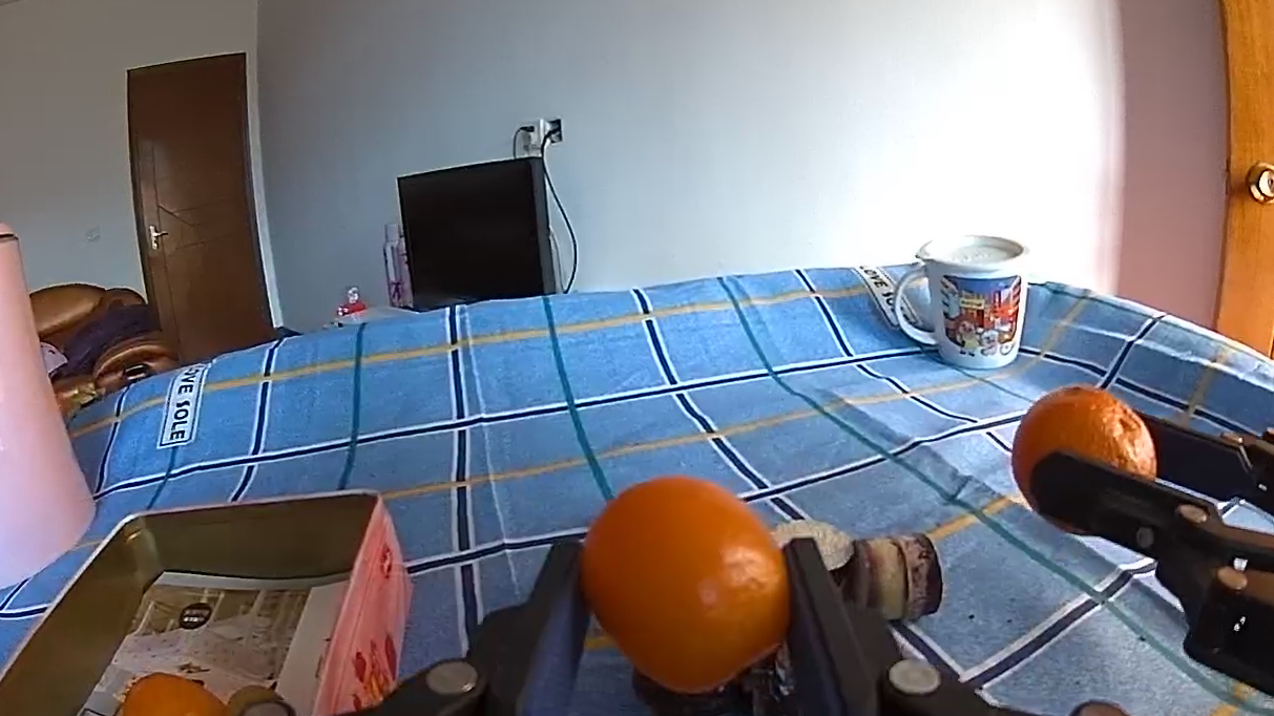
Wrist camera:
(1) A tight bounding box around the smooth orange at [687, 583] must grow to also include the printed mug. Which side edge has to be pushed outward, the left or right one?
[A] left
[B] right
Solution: [B] right
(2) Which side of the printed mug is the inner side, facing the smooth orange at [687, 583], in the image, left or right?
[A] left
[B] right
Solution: [A] left
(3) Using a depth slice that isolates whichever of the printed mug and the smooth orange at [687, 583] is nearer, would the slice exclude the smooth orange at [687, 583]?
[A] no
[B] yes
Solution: [A] no
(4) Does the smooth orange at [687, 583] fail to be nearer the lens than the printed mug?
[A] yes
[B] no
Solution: [B] no
